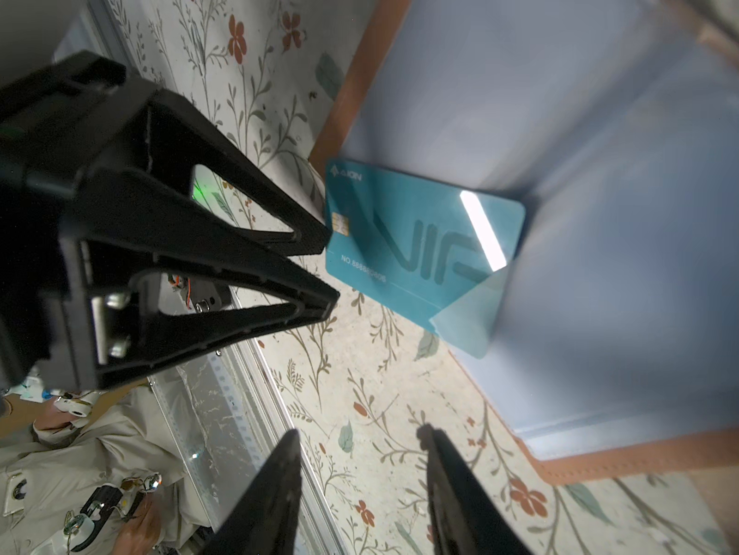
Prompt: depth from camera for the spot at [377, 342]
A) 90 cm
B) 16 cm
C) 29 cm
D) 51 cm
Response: B

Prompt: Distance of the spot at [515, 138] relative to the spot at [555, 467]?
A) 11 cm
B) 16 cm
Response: A

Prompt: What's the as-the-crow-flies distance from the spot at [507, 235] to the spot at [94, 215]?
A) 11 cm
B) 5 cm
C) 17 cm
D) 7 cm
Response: A

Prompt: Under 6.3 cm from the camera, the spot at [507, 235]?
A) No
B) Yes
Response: A

